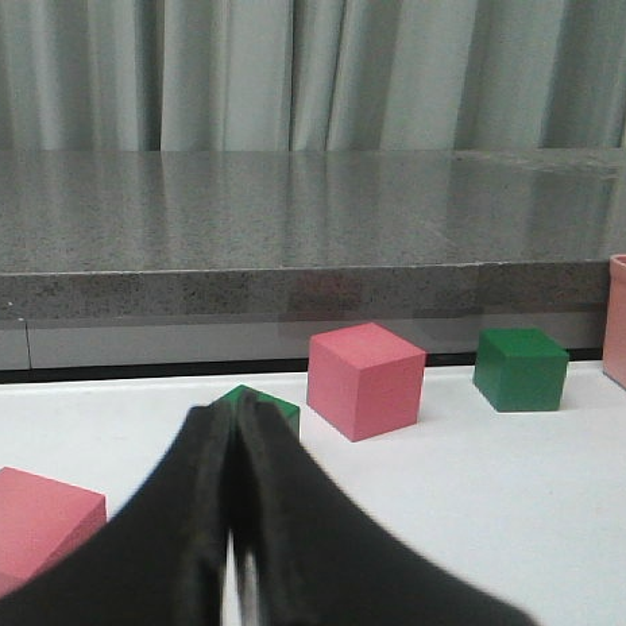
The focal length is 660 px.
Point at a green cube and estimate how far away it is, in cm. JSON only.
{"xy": [520, 371], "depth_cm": 49.4}
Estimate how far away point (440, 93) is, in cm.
113.2
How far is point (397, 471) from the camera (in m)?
0.441
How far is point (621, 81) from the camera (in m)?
1.173
